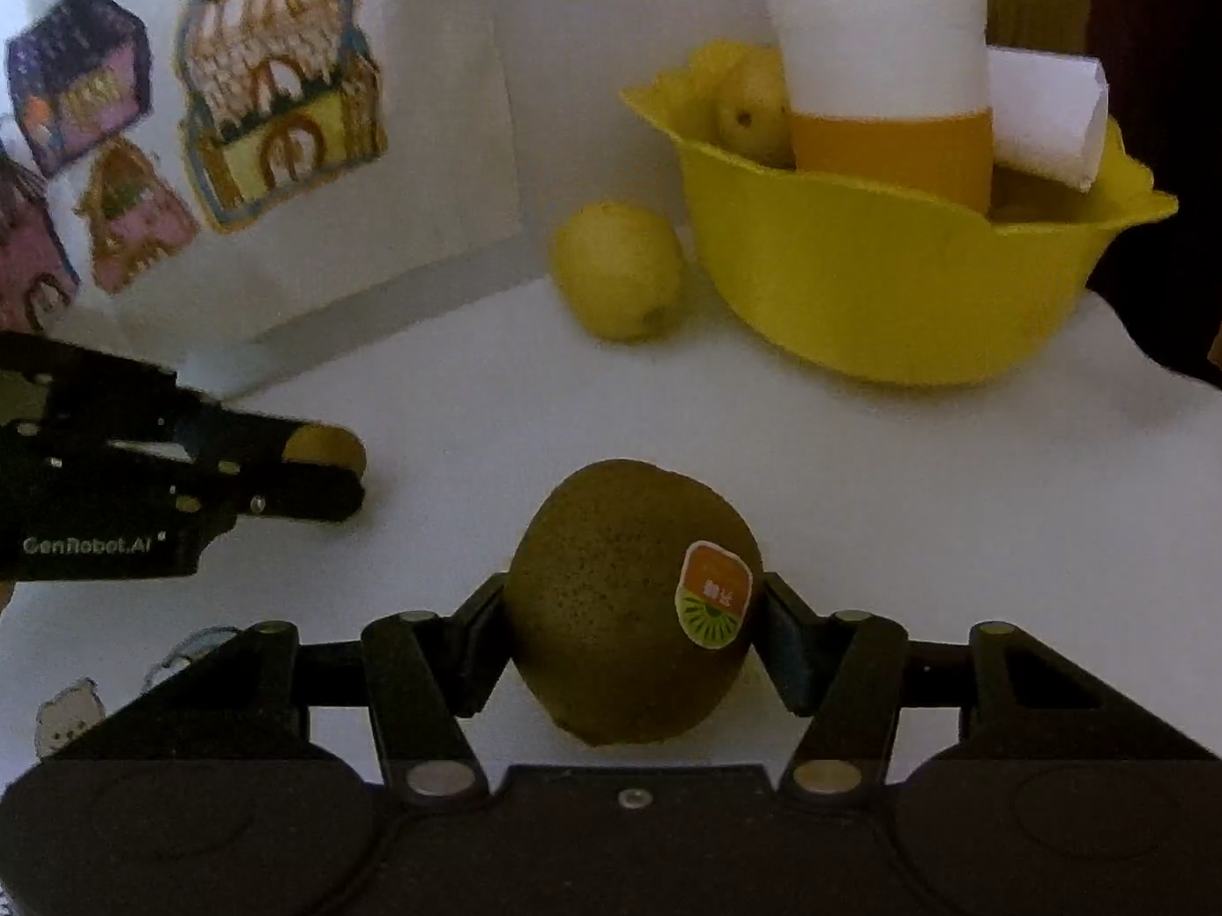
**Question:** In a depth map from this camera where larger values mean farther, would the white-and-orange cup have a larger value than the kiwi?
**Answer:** yes

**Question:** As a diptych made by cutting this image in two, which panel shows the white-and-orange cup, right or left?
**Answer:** right

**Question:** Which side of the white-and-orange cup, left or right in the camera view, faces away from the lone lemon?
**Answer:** right

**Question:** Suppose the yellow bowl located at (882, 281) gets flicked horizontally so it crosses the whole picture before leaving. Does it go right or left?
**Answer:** left

